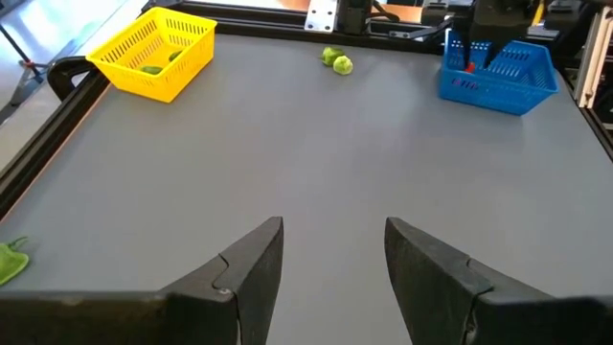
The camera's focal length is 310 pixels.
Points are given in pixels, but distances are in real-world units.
Please compute the straight-line distance between pixel <439, 181> and pixel <179, 204>. Answer in a sentence.

The Euclidean distance from pixel <439, 181> to pixel <179, 204> measures 0.304m.

Who's closer to the camera, pixel <590, 130> or pixel <179, 204>? Answer in a sentence.

Comparing pixel <590, 130> and pixel <179, 204>, the smaller distance from the camera belongs to pixel <179, 204>.

distance from camera to pixel <393, 241>? Answer in a sentence.

The distance from the camera to pixel <393, 241> is 0.096m.

In this photo, does pixel <219, 44> lie less than 0.2m from the point the shot was taken from? True or false?

false

